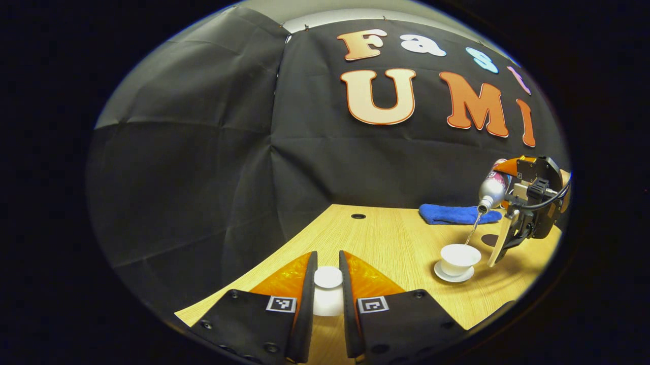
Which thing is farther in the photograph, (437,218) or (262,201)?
(262,201)

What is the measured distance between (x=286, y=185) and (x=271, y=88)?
51.4cm

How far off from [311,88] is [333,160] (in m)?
0.407

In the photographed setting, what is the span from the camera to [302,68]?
602 mm

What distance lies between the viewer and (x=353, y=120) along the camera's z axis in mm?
613

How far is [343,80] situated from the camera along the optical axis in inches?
22.71

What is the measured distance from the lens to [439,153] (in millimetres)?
526

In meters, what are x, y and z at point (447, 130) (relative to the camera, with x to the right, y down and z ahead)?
(0.491, -0.254, 0.483)

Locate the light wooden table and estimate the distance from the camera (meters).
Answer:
(386, 238), 0.408 meters

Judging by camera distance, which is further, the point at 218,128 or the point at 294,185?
the point at 294,185

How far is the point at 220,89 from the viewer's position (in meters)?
0.336

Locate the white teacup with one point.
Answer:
[460,256]

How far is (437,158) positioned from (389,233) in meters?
0.400

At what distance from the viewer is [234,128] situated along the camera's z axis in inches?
17.43

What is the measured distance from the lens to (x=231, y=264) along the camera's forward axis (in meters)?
0.431

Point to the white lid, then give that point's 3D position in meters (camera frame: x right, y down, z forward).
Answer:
(328, 277), at (0.002, 0.071, 0.095)

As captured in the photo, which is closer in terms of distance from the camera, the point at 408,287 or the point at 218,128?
the point at 408,287

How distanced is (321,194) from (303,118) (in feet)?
1.305

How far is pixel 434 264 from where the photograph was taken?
0.816 feet

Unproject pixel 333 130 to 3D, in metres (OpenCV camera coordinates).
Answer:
(0.032, -0.264, 0.650)
